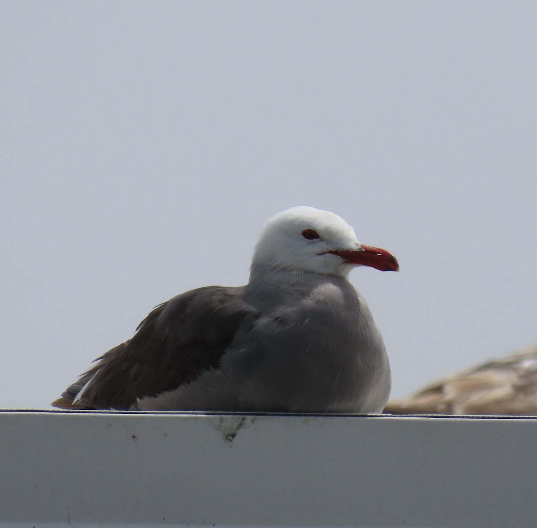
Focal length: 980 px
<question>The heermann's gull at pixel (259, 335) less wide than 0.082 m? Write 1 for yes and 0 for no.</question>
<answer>0</answer>
